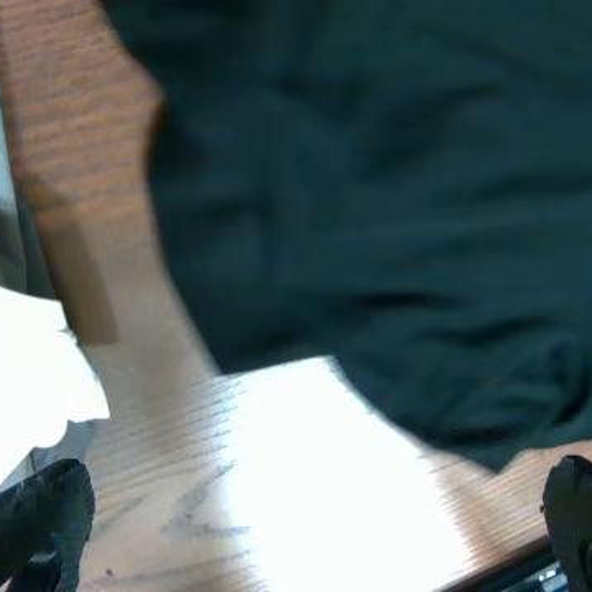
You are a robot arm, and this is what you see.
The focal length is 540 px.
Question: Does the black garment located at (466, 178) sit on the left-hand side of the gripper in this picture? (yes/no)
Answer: no

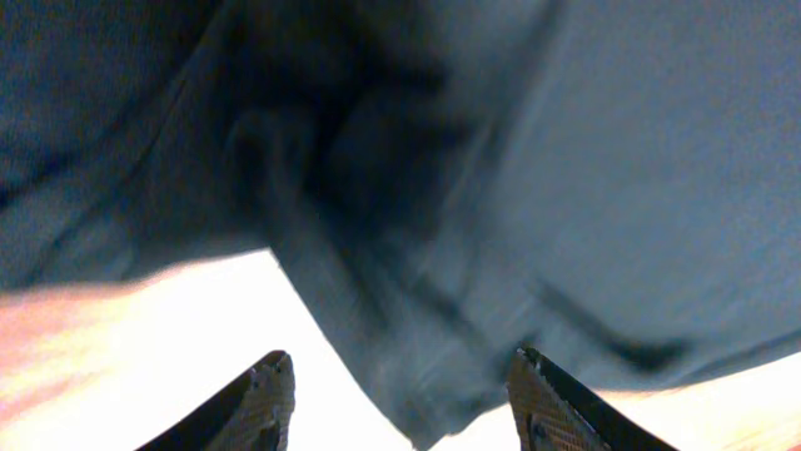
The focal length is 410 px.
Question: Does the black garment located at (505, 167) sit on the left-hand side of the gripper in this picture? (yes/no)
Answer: no

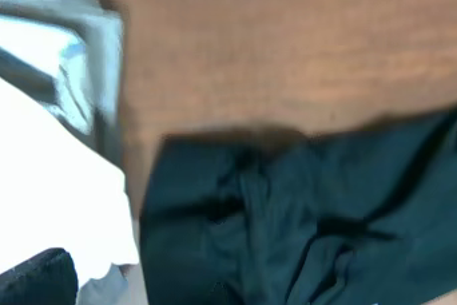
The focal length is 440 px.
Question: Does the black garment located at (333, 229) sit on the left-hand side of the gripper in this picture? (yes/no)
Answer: no

